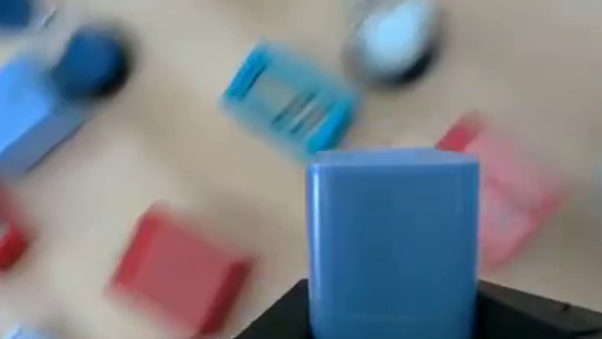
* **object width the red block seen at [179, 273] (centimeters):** 5.9
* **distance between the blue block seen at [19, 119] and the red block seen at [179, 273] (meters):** 0.134
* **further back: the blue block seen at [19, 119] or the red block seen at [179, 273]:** blue block
